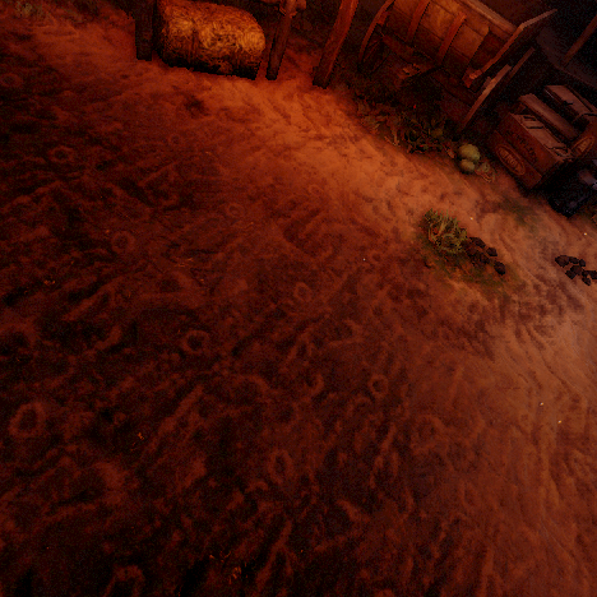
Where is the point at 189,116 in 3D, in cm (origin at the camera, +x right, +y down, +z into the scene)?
(-109, -185, 433)

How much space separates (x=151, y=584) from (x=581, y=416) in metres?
3.69

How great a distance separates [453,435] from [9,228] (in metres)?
3.50

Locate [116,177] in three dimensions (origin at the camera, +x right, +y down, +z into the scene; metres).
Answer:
(-1.48, -0.99, 3.54)

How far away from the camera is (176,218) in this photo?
11.4ft

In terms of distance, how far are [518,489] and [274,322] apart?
2.24 meters

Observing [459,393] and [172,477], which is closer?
[172,477]

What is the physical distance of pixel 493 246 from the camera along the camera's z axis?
478cm

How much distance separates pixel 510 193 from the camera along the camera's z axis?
5.77m

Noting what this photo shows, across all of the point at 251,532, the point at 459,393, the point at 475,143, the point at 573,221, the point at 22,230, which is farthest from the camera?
the point at 475,143

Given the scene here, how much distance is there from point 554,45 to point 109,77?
27.0 feet

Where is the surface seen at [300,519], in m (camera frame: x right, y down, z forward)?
(0.02, 1.31, 2.38)

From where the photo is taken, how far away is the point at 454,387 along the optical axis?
10.8ft

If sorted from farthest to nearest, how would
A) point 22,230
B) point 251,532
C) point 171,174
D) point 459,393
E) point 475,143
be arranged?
point 475,143, point 171,174, point 459,393, point 22,230, point 251,532

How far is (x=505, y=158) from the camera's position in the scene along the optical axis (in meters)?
6.08

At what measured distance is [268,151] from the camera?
4.42m

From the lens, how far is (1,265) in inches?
110

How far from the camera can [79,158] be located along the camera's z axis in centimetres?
353

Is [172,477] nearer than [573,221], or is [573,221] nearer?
[172,477]

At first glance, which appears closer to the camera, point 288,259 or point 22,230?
point 22,230

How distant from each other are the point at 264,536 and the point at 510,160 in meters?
6.13

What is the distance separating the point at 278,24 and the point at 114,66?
1885 mm

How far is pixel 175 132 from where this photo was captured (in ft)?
13.5
